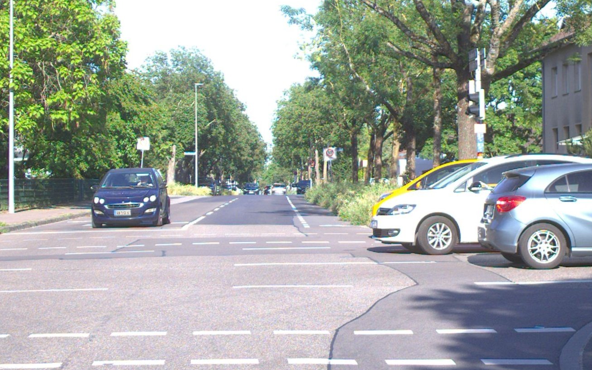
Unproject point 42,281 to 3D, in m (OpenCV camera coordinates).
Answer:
(-3.25, 1.24, 19.92)

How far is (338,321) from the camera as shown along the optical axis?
14520mm

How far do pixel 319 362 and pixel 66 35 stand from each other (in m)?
43.2

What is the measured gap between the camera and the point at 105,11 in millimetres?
52570

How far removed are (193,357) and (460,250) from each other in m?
13.0

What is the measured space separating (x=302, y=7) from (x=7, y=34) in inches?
444

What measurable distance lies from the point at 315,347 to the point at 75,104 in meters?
42.4

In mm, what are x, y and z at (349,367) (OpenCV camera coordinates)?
(390, 1318, 11298)

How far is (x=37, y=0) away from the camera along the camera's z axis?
5234 cm

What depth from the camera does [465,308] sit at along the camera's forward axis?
15532 millimetres

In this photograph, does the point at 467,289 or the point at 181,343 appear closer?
the point at 181,343

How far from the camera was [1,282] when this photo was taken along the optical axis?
19928 millimetres

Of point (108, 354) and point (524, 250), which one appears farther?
point (524, 250)

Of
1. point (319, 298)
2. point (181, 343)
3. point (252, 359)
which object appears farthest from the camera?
point (319, 298)

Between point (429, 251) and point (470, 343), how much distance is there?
12491mm

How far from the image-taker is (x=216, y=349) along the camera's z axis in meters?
12.4

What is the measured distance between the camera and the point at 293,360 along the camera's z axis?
38.0 feet

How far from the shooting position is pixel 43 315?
49.9ft

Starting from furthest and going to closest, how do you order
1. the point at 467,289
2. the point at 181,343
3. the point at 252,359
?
the point at 467,289 → the point at 181,343 → the point at 252,359

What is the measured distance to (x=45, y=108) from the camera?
52.8 m

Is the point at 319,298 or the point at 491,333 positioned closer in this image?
the point at 491,333

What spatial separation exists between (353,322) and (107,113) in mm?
44171

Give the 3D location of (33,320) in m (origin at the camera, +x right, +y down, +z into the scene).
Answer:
(-2.50, 1.28, 14.77)
